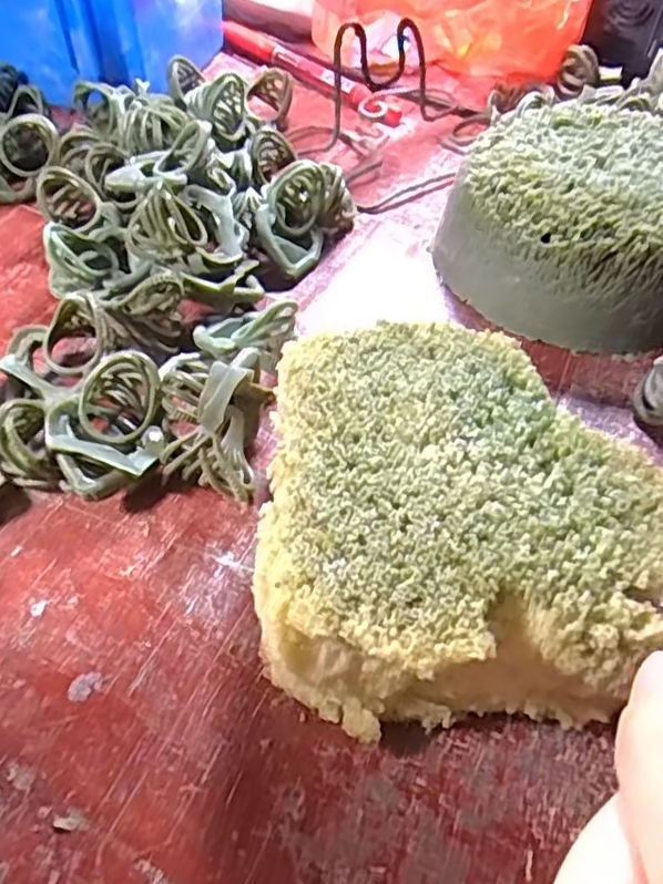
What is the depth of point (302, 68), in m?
0.36
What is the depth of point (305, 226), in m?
0.26
